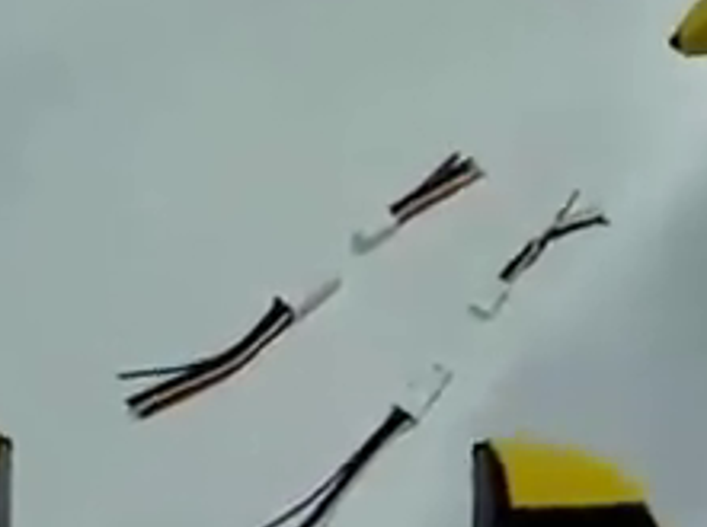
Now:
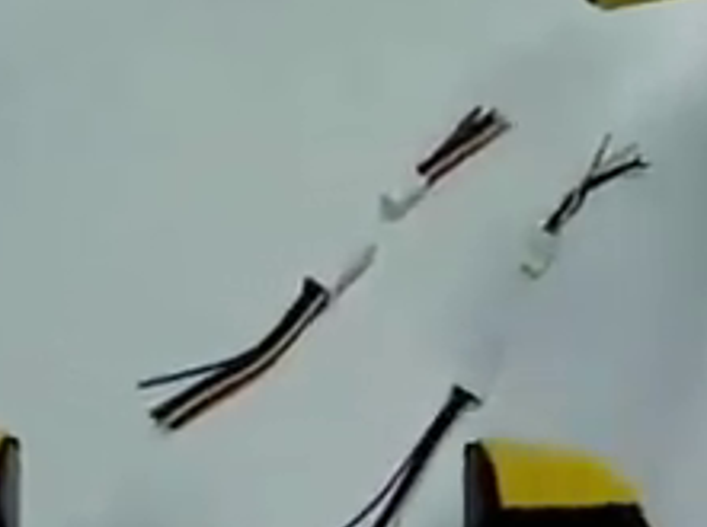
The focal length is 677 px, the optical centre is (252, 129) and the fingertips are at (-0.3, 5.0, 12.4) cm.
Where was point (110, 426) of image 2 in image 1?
[89, 410]
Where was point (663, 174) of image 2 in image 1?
[624, 230]
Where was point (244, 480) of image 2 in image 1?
[202, 468]
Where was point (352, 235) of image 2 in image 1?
[322, 265]
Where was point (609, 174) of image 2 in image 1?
[571, 227]
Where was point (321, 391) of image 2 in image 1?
[278, 397]
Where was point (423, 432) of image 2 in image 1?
[361, 444]
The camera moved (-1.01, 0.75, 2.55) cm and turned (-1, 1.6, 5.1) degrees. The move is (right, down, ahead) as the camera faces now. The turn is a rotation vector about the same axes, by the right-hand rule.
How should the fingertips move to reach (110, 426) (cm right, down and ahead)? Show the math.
Match in image 1: (89, 410)
Lens distortion: significant, but it mostly cancels in the depth
Without the rotation = (89, 410) rotated by (1, -1.6, -5.1) degrees = (95, 412)
Shift in x = 95 - 110 = -15 px
Pixels from centre = 95 - 252 = -157 px
Depth = (focal length · move right - pixels from centre · move ahead) / shift = (677 · (-1.01) - (-157) · 2.55) / (-15) = (-683.77 - (-400.35)) / (-15) = -283.42 / (-15) = 18.9 cm
Right of the camera ≈ -4.3 cm
Down from the camera ≈ 9.1 cm
From the fingertips = (right, down, depth) - fingertips = (-4.3, 9.1, 18.9) - (-0.3, 5.0, 12.4) = (-4.0, 4.1, 6.5) cm
Would the fingertips close on that exact spot? no
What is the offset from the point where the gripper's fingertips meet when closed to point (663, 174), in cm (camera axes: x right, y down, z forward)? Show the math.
Match in image 1: (624, 230)
Lens distortion: too large to triangulate
Estimated depth ≈ 25.2 cm
Right of the camera ≈ 17.7 cm
Down from the camera ≈ 1.9 cm
From the fingertips = (right, down, depth) - fingertips = (17.7, 1.9, 25.2) - (-0.3, 5.0, 12.4) = (18.0, -3.1, 12.8) cm
Would the fingertips close on that exact spot? no
